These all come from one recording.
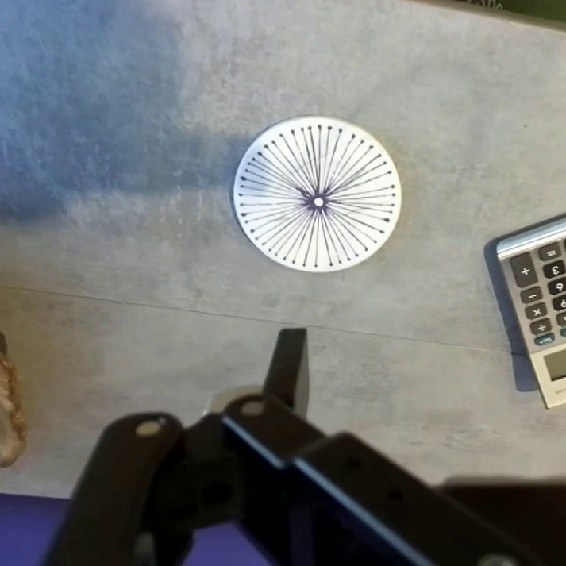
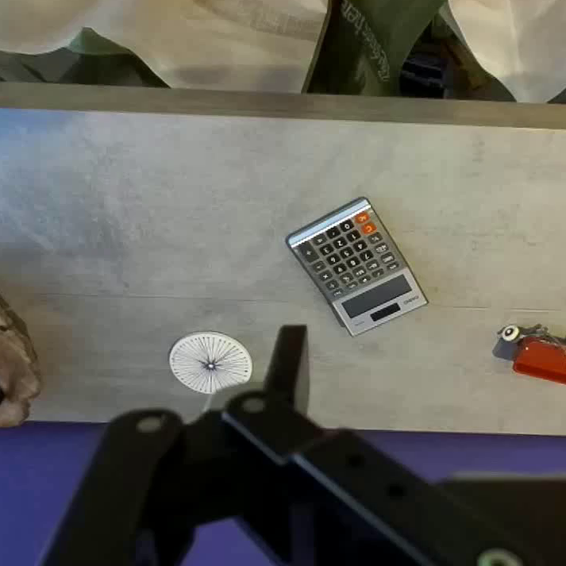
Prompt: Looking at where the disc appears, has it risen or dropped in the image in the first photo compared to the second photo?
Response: risen

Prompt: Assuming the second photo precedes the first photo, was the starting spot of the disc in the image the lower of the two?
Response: yes

